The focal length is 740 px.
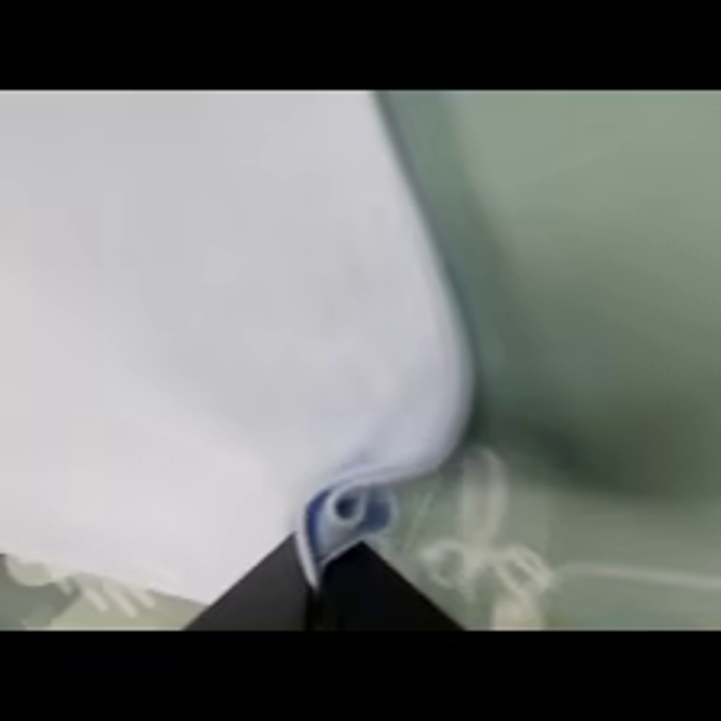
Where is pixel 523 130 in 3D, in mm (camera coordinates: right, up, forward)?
(33, 43, 117)

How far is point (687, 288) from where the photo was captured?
0.119 metres

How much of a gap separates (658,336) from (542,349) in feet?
0.066

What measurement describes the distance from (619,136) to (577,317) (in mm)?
32

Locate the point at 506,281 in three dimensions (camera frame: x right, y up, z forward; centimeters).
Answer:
(3.5, 2.2, 13.4)

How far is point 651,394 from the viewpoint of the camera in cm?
13.3

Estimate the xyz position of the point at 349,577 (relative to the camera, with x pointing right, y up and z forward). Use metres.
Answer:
(0.008, -0.038, 0.156)

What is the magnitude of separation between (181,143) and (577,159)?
7.8 cm

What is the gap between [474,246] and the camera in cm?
13.3

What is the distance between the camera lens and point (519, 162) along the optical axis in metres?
0.120

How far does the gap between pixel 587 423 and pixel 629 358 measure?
0.017 m

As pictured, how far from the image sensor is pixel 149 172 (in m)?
0.159

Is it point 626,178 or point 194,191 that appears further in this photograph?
point 194,191

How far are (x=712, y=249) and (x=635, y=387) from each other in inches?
1.16

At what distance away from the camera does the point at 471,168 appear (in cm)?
12.5

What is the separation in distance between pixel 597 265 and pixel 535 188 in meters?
0.017

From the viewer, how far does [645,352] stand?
0.129 metres

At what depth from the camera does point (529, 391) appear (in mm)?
145

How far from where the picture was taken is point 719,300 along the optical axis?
0.117 meters
